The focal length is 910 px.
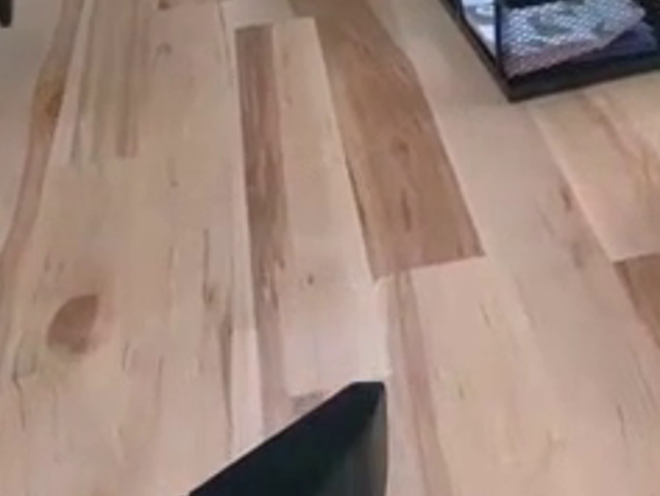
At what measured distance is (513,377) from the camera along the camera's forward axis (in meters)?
0.293

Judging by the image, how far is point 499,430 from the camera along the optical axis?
0.278 m

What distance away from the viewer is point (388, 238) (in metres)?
0.358

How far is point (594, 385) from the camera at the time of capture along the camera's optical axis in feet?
0.931

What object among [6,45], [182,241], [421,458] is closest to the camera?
[421,458]

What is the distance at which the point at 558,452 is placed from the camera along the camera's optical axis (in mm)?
267

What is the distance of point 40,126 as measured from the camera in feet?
1.526

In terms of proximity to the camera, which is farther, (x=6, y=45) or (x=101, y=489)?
(x=6, y=45)

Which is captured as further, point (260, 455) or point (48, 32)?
point (48, 32)

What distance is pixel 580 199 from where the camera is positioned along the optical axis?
0.357 meters

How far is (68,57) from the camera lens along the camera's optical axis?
51.9 cm

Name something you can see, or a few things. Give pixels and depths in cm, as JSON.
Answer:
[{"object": "white-grey patterned packet", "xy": [563, 23], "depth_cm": 41.5}]

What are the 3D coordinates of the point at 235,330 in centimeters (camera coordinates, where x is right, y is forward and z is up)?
(-3.2, 33.3, -2.9)

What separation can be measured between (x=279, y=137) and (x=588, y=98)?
145 mm

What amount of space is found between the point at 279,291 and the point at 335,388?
55 millimetres

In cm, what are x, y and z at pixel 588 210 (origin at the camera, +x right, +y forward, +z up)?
(10.5, 35.1, 1.5)

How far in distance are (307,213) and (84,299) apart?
91mm

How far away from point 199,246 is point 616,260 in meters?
0.164
